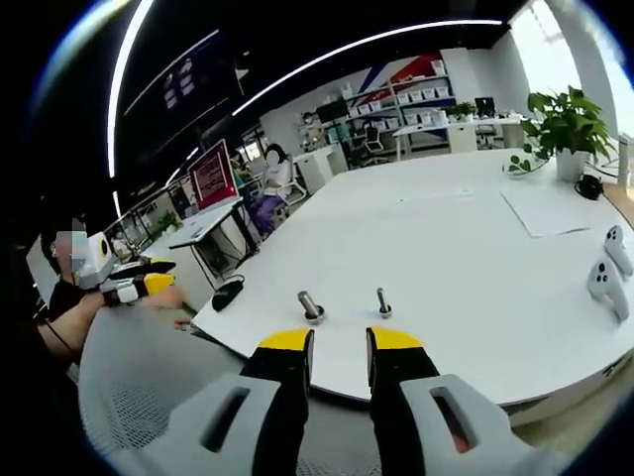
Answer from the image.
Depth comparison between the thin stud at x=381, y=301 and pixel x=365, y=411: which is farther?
thin stud at x=381, y=301
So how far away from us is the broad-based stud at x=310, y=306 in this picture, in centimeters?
34.2
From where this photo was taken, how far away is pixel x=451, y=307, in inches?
10.7
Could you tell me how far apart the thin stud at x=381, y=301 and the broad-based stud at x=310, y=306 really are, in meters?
0.121
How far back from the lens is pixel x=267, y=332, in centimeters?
36.4
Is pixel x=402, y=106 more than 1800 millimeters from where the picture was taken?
Yes.
